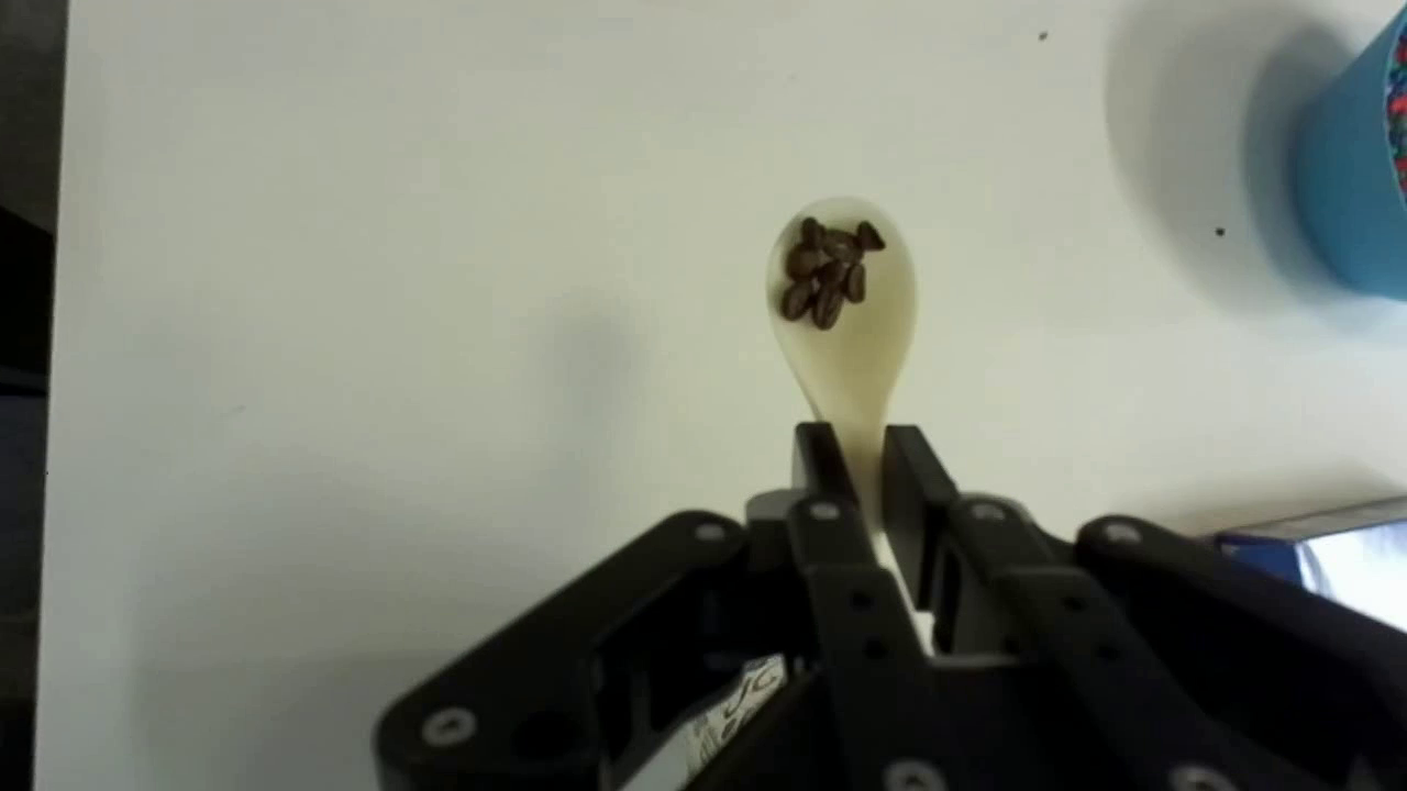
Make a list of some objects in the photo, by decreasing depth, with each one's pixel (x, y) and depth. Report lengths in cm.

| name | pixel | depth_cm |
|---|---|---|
| blue cup | [1351, 203] | 38.9 |
| blue and white box | [1354, 557] | 36.2 |
| brown coffee bean | [801, 263] | 18.5 |
| brown coffee bean | [838, 244] | 18.4 |
| brown coffee bean | [796, 300] | 18.3 |
| brown coffee bean | [854, 287] | 18.3 |
| brown coffee bean | [827, 305] | 18.2 |

